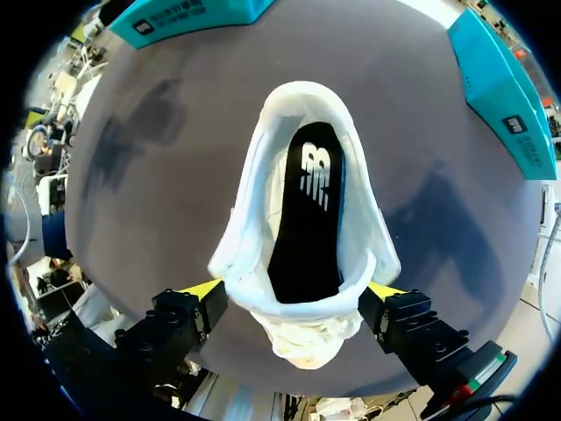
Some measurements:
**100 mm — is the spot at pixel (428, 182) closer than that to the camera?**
Nope

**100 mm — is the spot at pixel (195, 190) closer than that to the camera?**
Nope

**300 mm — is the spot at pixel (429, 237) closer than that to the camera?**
Yep

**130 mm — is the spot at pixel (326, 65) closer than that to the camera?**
Nope

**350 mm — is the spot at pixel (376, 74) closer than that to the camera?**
Yep

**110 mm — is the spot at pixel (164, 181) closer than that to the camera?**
Nope

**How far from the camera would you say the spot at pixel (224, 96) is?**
196 mm

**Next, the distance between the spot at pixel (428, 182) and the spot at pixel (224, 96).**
293 mm

